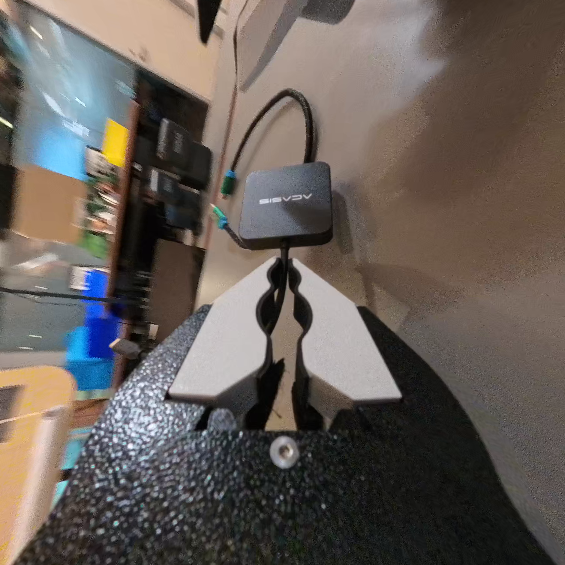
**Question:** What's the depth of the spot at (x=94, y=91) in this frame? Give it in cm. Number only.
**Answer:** 287

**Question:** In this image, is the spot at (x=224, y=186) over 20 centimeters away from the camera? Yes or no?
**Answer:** yes

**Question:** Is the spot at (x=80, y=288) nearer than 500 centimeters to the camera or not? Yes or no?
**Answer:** yes

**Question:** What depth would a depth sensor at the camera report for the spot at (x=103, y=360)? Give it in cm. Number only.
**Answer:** 170

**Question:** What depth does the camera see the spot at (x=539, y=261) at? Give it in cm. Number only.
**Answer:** 9

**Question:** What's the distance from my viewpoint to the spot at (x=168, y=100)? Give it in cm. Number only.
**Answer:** 329

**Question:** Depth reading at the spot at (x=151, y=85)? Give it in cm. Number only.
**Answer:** 316

